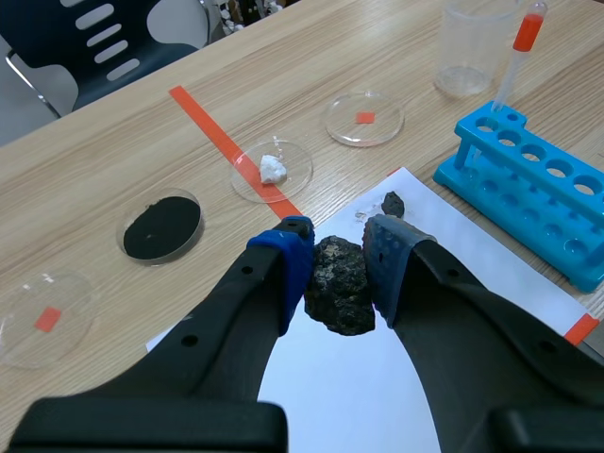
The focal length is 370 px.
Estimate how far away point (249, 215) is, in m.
0.378
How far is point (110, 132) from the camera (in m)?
0.483
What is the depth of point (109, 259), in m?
0.370
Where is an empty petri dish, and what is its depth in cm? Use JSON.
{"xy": [46, 315], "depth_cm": 34.3}
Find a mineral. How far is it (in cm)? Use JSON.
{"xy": [340, 296], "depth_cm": 13.4}
